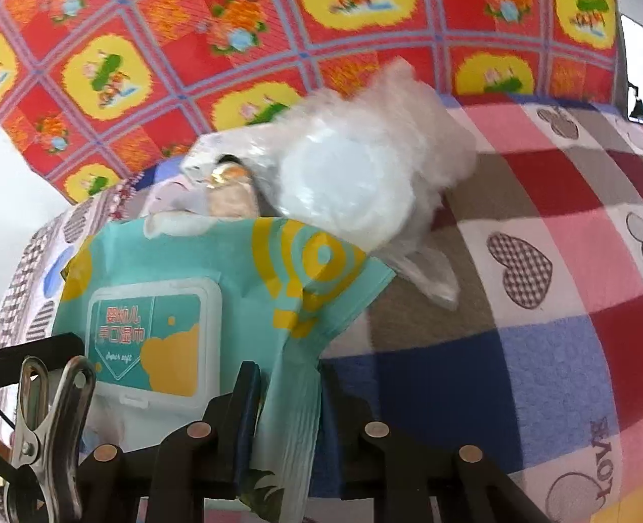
Q: Given 100 millimeters, is the pack @ column 188, row 275 nearer the camera than that? (yes/no)
A: no
